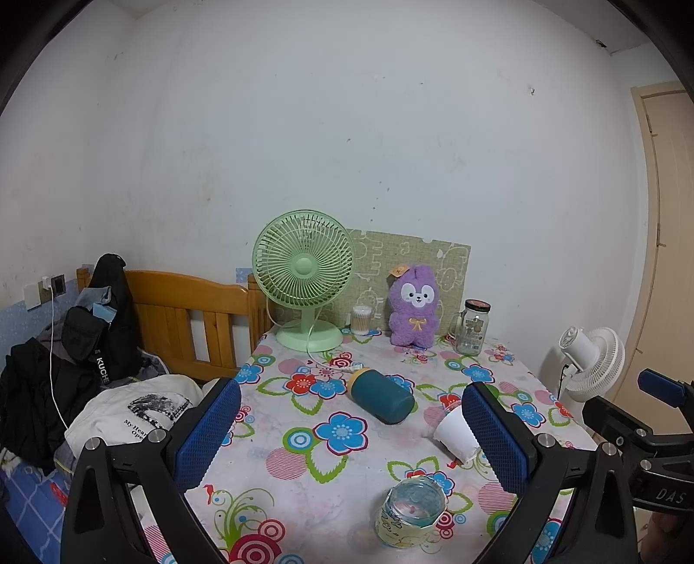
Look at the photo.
Question: What's the z-distance of the point at (x=418, y=219) from the camera? Give it in cm. Answer in a sentence.
Answer: The camera is 71 cm from the point at (x=418, y=219).

Question: Tell me how far it is between the point at (x=405, y=291) and the point at (x=418, y=219). Give it in cm. Tell me briefly.
Answer: About 21 cm.

Question: Is the point at (x=283, y=97) in excess of 90 cm from the lens? Answer yes or no.
Answer: No

Question: Between the point at (x=468, y=196) and the point at (x=243, y=501), what's the distance? Give it in cm. Tell me briefly.
Answer: Straight line: 85 cm.

Question: What distance separates the point at (x=135, y=270) from the point at (x=360, y=173)? Give it in cm. Tell me briefly.
Answer: Roughly 81 cm in a straight line.

Question: What is the depth value of the point at (x=243, y=501)? Give it in cm. Tell me briefly.
Answer: About 23 cm from the camera.

